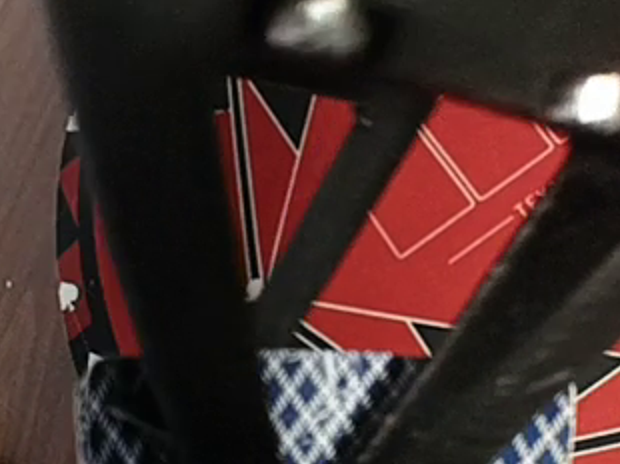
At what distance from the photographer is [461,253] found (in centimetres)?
24.3

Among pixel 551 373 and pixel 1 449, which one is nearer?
pixel 551 373

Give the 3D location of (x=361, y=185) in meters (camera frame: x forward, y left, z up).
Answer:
(0.131, -0.010, 0.009)

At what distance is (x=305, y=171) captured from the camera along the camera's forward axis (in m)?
0.277

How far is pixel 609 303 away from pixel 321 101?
9.28 inches

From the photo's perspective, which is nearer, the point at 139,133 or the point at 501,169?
the point at 139,133

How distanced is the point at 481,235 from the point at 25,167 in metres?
0.249

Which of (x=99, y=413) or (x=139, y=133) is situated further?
(x=99, y=413)

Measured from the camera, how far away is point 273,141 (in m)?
0.287

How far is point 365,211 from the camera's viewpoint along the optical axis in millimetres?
133

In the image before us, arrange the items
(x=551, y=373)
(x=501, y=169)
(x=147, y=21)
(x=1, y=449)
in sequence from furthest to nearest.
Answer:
(x=1, y=449) → (x=501, y=169) → (x=551, y=373) → (x=147, y=21)

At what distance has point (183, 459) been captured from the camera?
0.060 m

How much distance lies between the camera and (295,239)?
0.132m

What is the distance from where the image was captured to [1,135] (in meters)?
0.368

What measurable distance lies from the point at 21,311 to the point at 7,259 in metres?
0.032

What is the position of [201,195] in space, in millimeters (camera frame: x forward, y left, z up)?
(47, 8, 3)

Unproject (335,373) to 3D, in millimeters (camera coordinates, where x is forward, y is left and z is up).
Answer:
(71, -3, -15)

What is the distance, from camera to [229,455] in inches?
2.35

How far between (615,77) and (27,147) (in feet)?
1.180

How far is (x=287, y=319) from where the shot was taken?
0.434 ft

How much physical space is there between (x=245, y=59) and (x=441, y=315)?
20.9 cm

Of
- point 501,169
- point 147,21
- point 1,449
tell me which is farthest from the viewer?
point 1,449

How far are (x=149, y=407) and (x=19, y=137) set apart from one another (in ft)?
1.100
